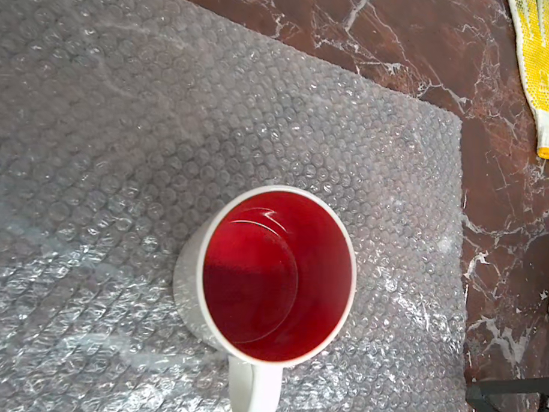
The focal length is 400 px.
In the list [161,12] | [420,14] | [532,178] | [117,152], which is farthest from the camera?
[532,178]

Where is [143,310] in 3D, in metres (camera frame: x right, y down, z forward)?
(-0.073, 0.058, 0.261)

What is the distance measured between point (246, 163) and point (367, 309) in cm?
14.1

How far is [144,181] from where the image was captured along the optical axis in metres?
0.28

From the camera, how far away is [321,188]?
1.046 ft

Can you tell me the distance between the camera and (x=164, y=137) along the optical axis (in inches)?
11.20

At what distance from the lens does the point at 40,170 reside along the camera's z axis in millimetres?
258

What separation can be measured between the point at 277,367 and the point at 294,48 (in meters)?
0.23

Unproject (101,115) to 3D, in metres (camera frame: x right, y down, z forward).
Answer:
(-0.098, -0.050, 0.274)

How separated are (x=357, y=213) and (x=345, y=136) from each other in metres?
0.06

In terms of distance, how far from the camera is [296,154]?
31.6 cm

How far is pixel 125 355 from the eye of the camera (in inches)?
9.98

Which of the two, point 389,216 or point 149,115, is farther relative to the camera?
point 389,216

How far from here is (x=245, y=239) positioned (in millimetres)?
277

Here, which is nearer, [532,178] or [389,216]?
[389,216]

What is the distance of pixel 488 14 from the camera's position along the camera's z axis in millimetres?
440

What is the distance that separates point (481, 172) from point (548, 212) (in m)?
0.12

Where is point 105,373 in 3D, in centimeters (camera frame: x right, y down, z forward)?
(-8.9, 8.7, 24.9)

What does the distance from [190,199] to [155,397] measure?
11.3 centimetres

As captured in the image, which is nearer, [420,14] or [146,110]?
[146,110]

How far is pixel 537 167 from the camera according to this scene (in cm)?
42.9

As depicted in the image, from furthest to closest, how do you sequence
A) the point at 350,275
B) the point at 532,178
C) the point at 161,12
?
the point at 532,178, the point at 161,12, the point at 350,275

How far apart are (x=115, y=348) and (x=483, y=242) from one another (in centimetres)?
32.4
